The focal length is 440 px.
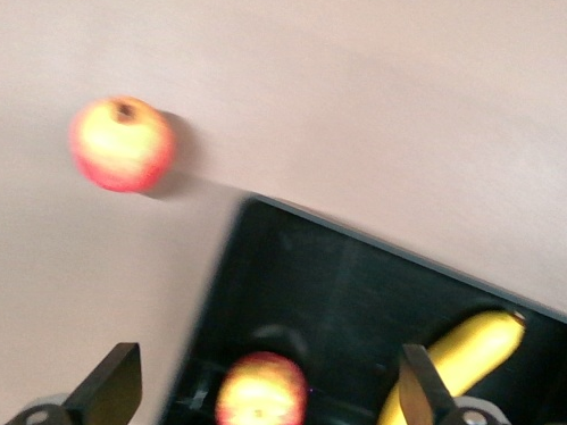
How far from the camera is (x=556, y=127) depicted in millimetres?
365

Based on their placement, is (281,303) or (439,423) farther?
(281,303)

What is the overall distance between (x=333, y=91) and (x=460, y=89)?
0.109 metres

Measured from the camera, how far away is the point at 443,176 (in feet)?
1.245

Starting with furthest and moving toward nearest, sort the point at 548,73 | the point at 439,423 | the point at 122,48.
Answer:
the point at 122,48 > the point at 548,73 > the point at 439,423

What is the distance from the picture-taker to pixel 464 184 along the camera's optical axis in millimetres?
378

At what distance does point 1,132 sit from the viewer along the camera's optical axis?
0.425 m

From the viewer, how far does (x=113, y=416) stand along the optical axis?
0.131 meters

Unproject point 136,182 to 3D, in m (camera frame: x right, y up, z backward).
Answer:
(-0.117, 0.024, -0.355)

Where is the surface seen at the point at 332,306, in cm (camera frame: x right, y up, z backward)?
(4.5, -8.5, -40.2)

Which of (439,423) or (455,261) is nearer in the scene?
(439,423)

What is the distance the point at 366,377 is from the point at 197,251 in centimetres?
19.5

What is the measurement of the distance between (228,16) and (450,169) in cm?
23.7

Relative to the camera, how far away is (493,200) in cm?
37.7

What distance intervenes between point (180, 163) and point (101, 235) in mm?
105

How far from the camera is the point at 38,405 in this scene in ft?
0.368

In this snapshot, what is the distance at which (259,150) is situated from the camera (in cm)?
39.6
